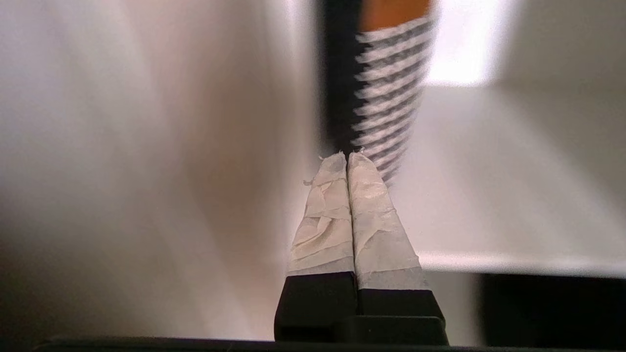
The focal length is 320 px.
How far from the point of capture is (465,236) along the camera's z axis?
37.1cm

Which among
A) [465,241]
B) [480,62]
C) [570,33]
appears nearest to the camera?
[465,241]

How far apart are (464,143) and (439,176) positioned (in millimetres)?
61

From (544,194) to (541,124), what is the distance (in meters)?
0.098

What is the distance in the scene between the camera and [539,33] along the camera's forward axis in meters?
0.405

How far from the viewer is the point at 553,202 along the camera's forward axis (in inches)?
16.45

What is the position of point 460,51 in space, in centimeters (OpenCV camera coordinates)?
(21.0, -18.4, 45.4)

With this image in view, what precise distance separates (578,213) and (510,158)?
11.3 centimetres

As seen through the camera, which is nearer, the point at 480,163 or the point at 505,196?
the point at 505,196

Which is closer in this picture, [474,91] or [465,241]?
[465,241]

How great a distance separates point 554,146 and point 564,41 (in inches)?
5.33

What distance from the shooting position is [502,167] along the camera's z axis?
469 mm

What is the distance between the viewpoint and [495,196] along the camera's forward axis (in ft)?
1.412

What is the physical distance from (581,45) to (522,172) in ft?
0.570

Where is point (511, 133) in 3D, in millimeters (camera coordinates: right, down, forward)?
(280, -66, 449)

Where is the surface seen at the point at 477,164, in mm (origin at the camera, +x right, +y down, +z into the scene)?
(246, -24, 478)

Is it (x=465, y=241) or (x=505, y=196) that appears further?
(x=505, y=196)

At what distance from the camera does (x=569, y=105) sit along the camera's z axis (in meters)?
0.460

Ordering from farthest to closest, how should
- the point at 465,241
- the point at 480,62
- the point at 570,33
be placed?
the point at 480,62, the point at 570,33, the point at 465,241

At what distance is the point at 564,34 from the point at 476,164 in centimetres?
19.1

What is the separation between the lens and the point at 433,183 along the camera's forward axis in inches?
18.15

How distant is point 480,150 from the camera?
47.0 cm

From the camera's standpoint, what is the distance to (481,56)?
460 millimetres
